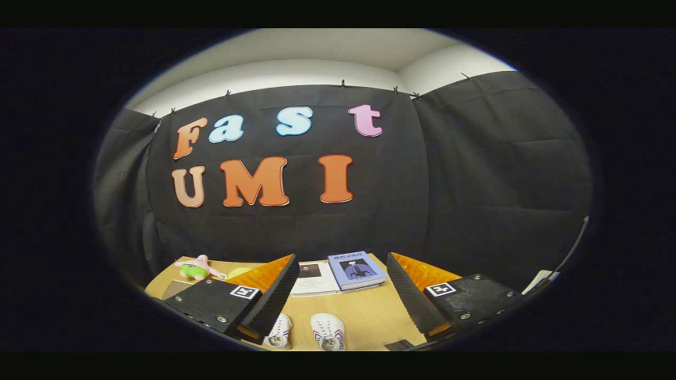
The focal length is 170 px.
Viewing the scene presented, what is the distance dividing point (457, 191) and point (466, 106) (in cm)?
59.5

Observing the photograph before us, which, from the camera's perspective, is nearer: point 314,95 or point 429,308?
point 429,308

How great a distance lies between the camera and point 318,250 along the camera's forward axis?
34.91 inches

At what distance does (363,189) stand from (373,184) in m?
0.061

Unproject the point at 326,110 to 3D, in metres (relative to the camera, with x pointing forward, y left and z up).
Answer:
(0.869, 0.091, 0.565)

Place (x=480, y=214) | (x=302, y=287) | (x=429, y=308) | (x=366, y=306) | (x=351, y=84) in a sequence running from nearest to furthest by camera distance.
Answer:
1. (x=429, y=308)
2. (x=366, y=306)
3. (x=302, y=287)
4. (x=480, y=214)
5. (x=351, y=84)

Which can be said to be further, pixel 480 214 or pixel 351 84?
pixel 351 84

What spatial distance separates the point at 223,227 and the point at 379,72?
1.909 meters

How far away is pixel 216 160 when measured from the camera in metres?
0.758

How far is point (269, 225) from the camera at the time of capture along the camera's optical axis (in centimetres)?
83.4

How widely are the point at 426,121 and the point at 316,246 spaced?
113.8cm

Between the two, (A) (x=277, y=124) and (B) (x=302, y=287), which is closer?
(B) (x=302, y=287)

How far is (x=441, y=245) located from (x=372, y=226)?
478 mm

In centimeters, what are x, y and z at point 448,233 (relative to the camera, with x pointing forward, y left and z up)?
(87.9, -63.2, -25.1)

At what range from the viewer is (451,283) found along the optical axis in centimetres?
7.4

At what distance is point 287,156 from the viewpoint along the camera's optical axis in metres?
0.840

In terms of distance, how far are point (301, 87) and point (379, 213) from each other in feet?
3.258

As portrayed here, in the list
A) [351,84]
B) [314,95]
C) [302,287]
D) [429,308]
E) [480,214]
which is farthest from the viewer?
[351,84]

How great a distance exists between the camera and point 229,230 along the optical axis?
2.586ft

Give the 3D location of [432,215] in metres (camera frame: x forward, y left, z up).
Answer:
(0.995, -0.571, -0.132)

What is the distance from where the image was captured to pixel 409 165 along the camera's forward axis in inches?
38.37

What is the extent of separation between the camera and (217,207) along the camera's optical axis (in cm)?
77.1

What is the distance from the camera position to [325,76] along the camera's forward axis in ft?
3.602
